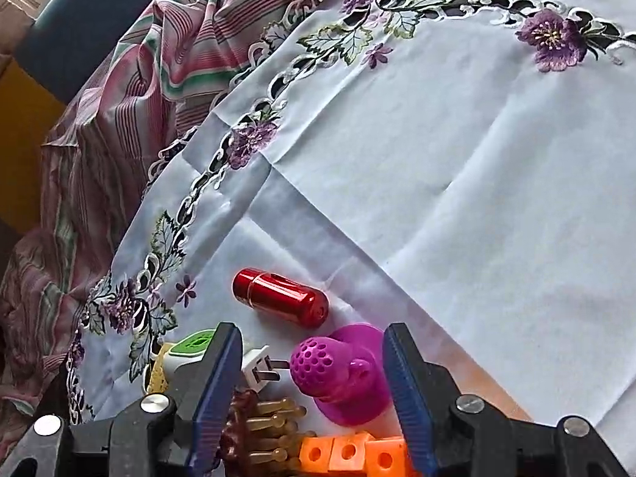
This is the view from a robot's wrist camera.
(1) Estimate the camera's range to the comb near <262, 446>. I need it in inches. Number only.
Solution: 6.2
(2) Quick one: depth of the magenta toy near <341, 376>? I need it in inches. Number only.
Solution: 6.5
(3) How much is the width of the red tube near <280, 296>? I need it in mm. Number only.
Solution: 23
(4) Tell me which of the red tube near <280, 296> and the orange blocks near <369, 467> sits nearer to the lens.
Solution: orange blocks
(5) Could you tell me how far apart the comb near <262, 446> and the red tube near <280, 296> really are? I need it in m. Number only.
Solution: 0.091
